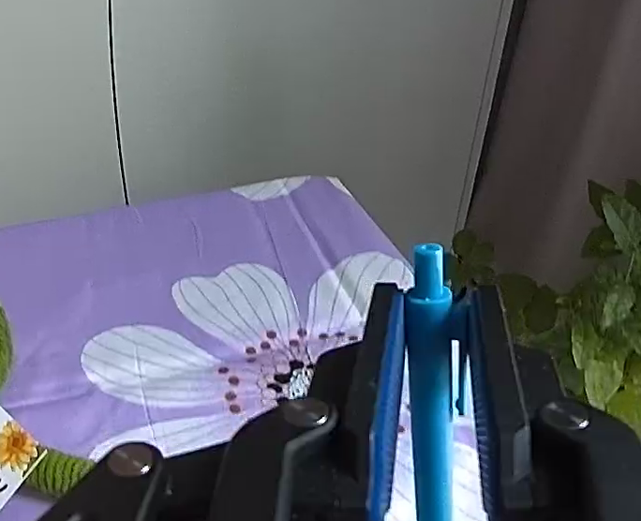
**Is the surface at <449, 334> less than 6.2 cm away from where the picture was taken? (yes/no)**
no

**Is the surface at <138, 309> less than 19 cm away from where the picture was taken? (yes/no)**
no

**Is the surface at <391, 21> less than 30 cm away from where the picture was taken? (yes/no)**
no

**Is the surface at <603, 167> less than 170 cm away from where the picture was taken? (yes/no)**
yes

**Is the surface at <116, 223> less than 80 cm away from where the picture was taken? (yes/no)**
yes

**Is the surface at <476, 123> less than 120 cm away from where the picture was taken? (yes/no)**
yes

